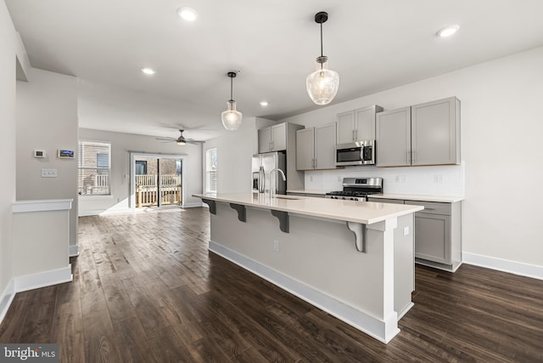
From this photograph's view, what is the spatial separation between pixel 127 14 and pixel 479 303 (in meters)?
4.14

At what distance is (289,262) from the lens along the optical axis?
246 cm

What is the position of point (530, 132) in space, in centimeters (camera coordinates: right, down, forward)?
(300, -57, 279)

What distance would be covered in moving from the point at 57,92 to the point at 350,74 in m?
4.19

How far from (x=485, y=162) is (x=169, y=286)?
4076 mm

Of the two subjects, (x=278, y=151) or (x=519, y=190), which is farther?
(x=278, y=151)

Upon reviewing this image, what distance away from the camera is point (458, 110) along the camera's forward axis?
321 centimetres

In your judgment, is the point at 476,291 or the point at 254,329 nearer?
the point at 254,329

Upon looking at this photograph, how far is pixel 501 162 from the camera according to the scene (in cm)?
299

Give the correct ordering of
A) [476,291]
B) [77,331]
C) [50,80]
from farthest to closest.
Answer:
[50,80]
[476,291]
[77,331]

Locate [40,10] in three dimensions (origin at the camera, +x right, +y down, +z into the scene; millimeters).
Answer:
(-2082, -1536, 2178)

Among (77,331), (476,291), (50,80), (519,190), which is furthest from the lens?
(50,80)

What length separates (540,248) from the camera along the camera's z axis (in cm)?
273

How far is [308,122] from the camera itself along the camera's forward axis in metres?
5.38

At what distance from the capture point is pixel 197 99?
461 centimetres

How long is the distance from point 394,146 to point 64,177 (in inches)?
193

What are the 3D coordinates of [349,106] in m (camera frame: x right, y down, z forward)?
(1.47, -1.41, 4.58)

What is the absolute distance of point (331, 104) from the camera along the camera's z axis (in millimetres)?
4875

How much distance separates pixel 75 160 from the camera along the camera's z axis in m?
3.58

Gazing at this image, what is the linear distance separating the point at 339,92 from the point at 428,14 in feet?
6.37

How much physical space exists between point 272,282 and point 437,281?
1813 mm

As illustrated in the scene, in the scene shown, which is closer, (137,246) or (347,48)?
(347,48)

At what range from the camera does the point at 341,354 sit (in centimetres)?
155
